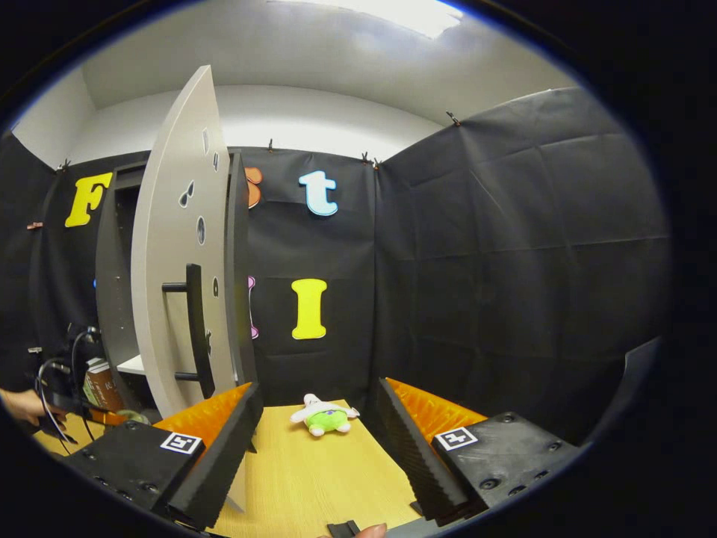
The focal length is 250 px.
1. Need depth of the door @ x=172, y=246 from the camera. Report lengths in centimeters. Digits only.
18.5
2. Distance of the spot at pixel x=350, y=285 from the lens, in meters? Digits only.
1.214
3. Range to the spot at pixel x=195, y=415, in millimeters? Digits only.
77
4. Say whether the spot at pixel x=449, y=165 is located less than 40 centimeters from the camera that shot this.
nope
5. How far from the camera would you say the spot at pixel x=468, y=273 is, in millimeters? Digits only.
790
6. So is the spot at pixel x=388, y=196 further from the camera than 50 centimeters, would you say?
yep
